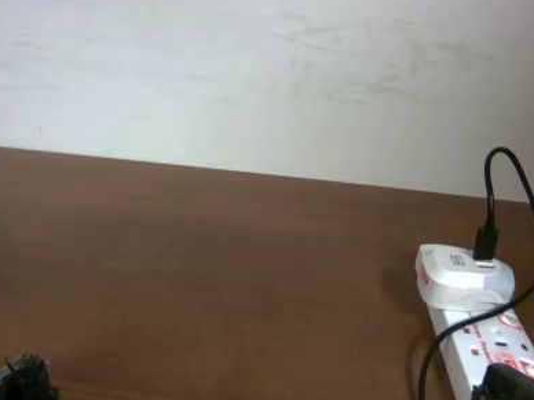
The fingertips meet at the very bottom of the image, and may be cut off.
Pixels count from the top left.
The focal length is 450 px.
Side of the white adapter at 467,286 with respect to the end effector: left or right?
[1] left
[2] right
2
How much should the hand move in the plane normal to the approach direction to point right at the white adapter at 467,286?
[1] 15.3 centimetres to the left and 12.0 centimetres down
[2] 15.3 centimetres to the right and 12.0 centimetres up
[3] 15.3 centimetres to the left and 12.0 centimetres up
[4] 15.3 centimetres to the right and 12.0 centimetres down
4
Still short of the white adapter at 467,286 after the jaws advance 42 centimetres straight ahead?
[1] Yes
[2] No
2
